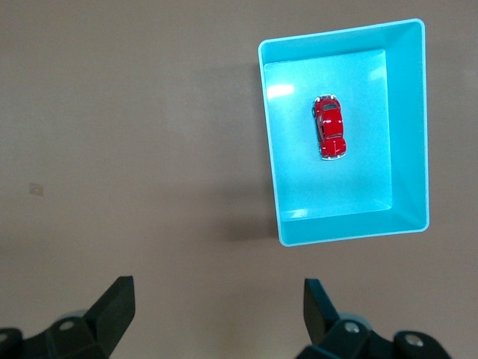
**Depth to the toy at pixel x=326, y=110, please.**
Roughly 49.8 cm.

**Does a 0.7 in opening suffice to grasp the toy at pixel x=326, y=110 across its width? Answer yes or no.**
No.

